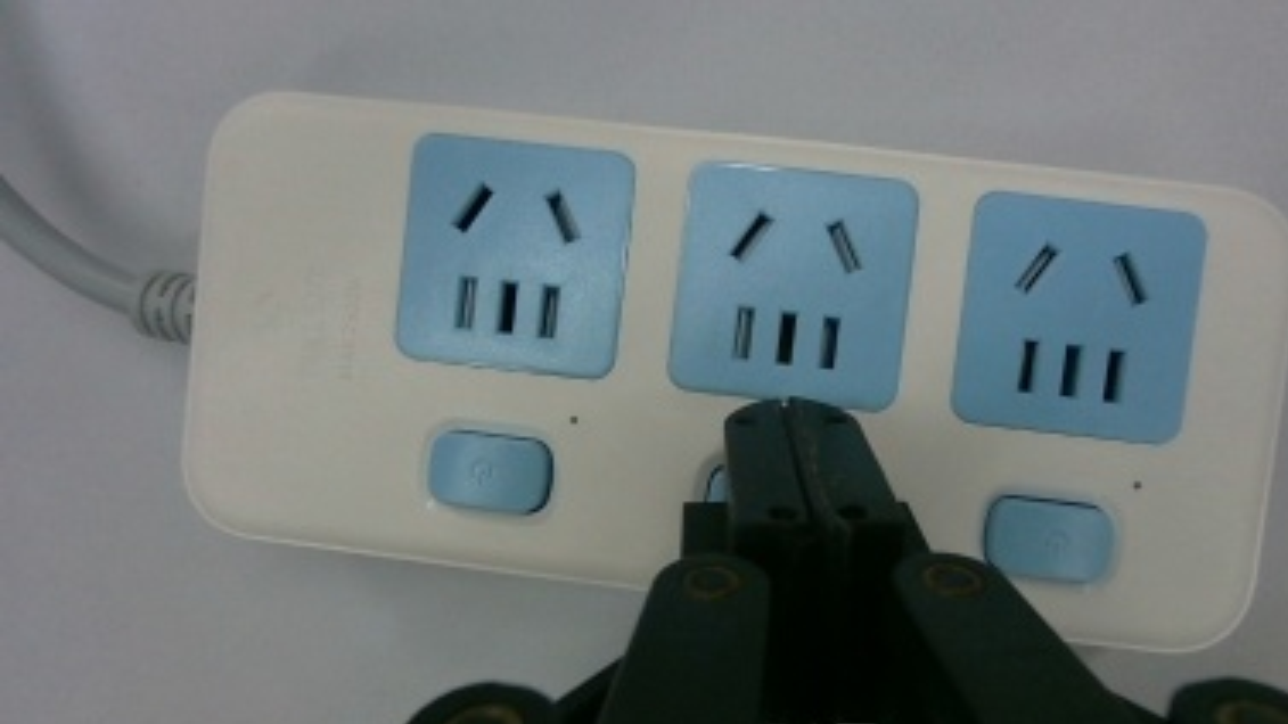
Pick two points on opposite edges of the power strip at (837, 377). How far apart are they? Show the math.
Physical size ≈ 16.4 cm
Edges: (200, 302), (1276, 430)
Size in pixels = √((1276 - 200)² + (430 - 302)²) = 1084 px
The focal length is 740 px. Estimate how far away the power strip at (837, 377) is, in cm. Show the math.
Depth = focal length · physical size / size in pixels = 740 · 16.4 / 1084 = 11.2 cm
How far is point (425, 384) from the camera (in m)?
0.112
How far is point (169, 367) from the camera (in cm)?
14.5
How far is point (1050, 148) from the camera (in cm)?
14.0
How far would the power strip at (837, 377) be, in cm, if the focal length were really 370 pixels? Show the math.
Depth = focal length · physical size / size in pixels = 370 · 16.4 / 1084 = 5.6 cm
